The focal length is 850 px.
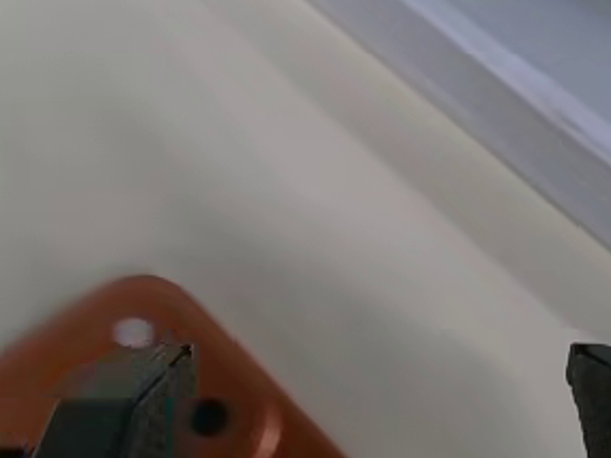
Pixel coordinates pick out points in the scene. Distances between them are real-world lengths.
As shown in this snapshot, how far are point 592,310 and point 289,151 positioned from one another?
0.075 meters

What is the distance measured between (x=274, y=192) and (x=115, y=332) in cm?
5.4

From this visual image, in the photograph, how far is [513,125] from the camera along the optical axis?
0.193 metres

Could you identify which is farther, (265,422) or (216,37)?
(216,37)

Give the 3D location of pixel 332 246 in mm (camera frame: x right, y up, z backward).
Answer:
(6, -4, -180)

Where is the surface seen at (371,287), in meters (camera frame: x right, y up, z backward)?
(0.013, -0.012, -0.175)

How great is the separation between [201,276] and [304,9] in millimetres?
83

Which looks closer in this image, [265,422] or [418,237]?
[265,422]

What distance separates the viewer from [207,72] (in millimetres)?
206

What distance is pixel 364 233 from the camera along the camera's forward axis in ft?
0.601

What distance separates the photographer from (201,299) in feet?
0.554

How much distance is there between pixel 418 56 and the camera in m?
0.203

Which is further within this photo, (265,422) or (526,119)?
(526,119)

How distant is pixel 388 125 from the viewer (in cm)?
20.1

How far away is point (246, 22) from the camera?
216 millimetres

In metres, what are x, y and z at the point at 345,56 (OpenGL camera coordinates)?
(0.010, 0.042, -0.212)

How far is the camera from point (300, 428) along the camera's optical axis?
5.76 inches

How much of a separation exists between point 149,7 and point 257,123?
4.5 cm

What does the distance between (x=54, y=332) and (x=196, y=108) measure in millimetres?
71

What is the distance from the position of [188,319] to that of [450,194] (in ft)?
0.234

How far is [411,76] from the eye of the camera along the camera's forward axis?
206mm
